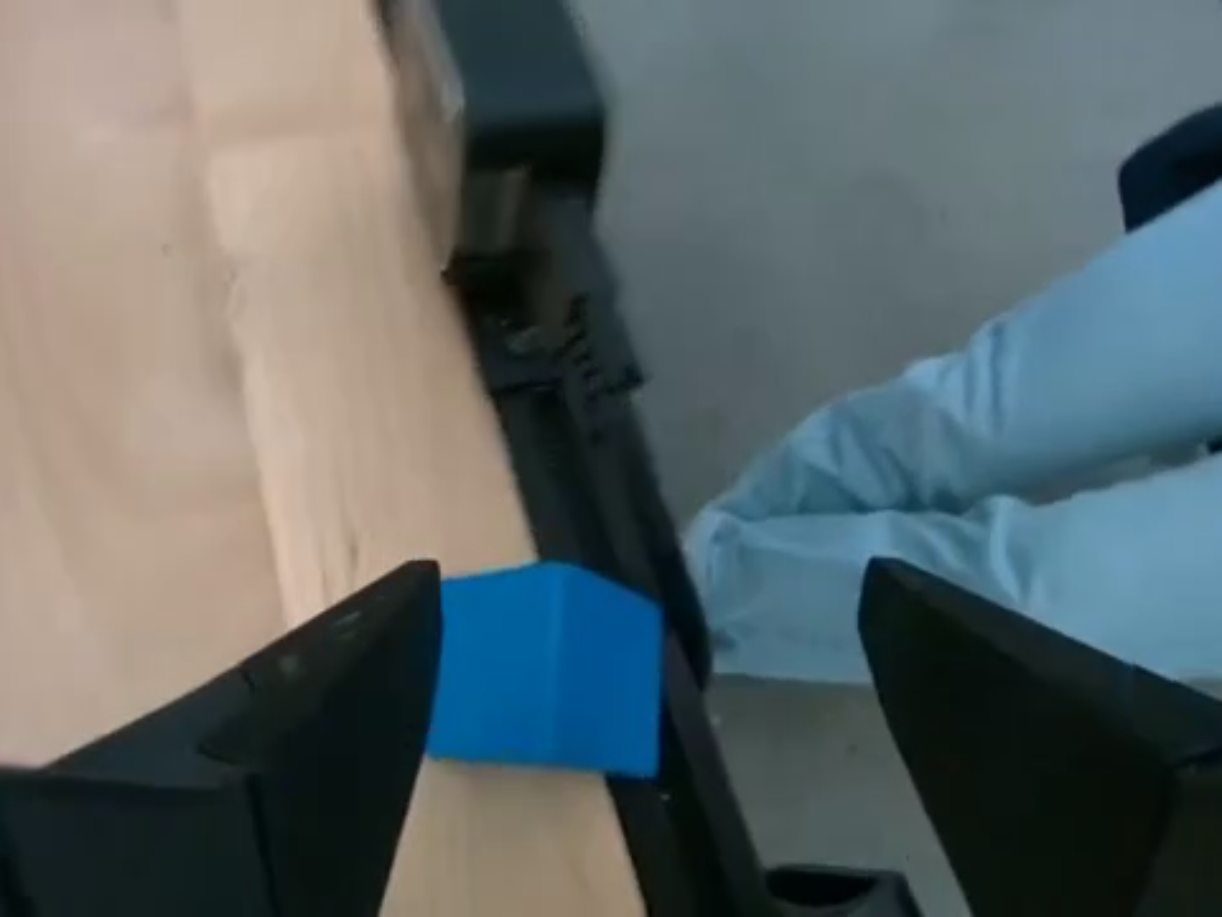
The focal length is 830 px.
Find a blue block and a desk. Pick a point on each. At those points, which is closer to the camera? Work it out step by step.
Blue block: at (551, 668), depth ≈ 12.2 cm
Desk: at (29, 383), depth ≈ 15.3 cm
Depths: 12.2 < 15.3
Closer to the camera: blue block
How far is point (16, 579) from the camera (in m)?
0.139
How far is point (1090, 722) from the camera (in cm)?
6.6
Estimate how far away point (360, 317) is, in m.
0.166
